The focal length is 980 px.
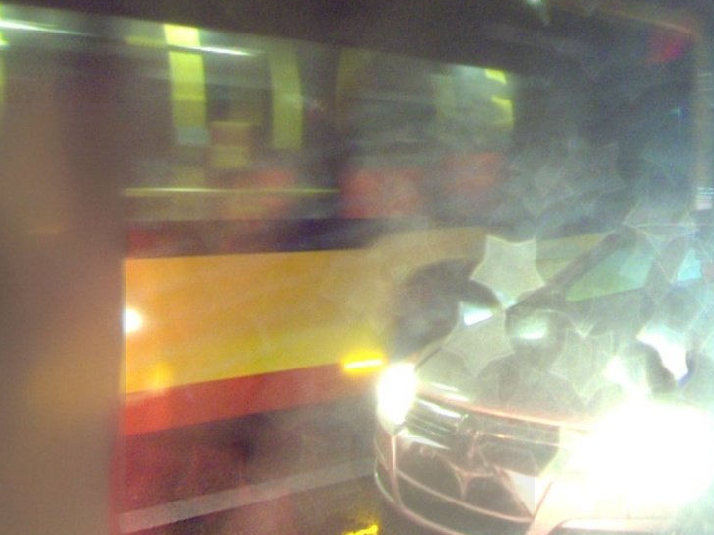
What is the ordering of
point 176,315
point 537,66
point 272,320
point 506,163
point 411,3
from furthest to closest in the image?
point 506,163, point 537,66, point 411,3, point 272,320, point 176,315

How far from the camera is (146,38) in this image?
567 cm

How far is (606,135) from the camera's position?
733 centimetres

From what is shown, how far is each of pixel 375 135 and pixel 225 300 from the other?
51.1 inches

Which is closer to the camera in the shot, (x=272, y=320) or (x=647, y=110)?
(x=272, y=320)

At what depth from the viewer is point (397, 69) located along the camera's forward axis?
338 inches

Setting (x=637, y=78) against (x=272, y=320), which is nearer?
(x=272, y=320)

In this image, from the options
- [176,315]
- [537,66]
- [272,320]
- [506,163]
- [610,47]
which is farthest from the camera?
[506,163]

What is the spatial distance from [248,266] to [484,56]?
230cm

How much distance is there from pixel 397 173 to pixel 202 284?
75.4 inches

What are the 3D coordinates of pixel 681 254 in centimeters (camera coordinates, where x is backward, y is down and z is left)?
(-551, -7, -185)

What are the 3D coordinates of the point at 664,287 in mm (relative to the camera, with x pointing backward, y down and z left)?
(-5571, 105, -1766)

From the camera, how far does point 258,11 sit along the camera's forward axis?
5.23 m

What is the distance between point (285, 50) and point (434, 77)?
181 cm

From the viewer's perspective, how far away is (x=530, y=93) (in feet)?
22.1

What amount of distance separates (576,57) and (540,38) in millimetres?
431

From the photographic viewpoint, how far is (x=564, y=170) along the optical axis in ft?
24.5

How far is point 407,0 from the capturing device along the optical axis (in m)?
6.01

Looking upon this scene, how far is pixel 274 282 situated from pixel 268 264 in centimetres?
10

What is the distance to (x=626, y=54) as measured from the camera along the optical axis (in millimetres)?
7575

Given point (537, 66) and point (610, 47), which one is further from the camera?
point (610, 47)

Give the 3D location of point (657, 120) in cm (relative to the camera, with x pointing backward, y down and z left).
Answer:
(-795, -117, -249)

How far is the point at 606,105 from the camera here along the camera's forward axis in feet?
24.0
